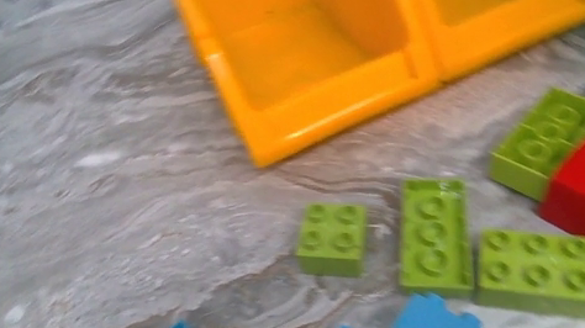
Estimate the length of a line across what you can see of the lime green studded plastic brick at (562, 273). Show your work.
True size ≈ 3.5 cm
Opposite edges: (557, 314), (567, 235)
Size in pixels = √((567 − 557)² + (314 − 235)²) = 80 px
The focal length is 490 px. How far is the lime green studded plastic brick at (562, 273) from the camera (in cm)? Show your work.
Depth = focal length × true size ÷ size in pixels = 490 × 3.5 ÷ 80 = 21.4 cm
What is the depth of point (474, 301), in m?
0.226
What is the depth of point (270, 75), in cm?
35.3
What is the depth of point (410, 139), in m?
0.296
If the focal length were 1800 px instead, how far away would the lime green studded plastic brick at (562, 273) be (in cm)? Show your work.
Depth = focal length × true size ÷ size in pixels = 1800 × 3.5 ÷ 80 = 78.8 cm
